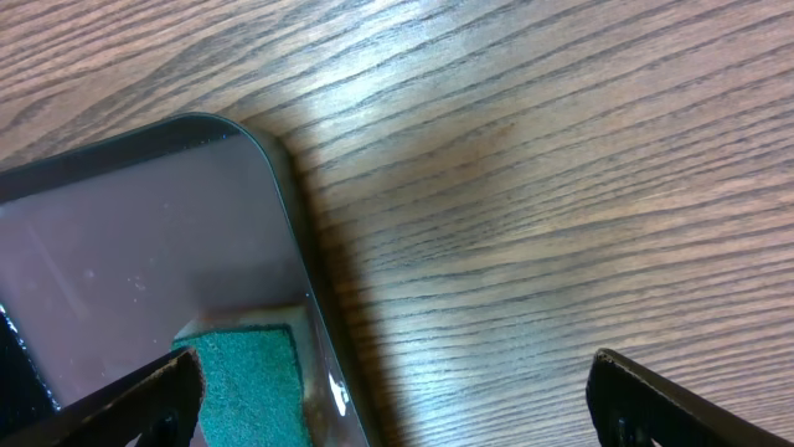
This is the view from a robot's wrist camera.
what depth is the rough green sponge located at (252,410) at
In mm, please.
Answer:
178 millimeters.
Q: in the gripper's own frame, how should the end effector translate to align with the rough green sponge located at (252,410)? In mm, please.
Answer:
63 millimeters to the left / 79 millimeters down.
